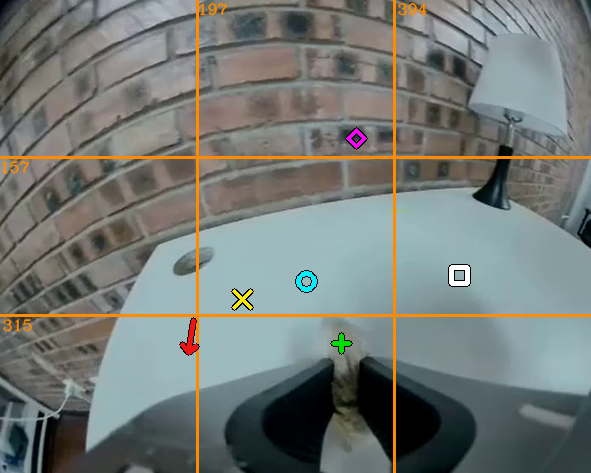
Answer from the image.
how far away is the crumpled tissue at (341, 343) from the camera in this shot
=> ~0.097 meters
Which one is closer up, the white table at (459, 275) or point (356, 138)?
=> the white table at (459, 275)
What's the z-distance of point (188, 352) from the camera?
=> ~0.128 meters
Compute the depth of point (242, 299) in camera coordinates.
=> ~0.169 meters
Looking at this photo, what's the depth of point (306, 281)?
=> ~0.174 meters
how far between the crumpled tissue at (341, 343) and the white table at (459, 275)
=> ~0.147 meters
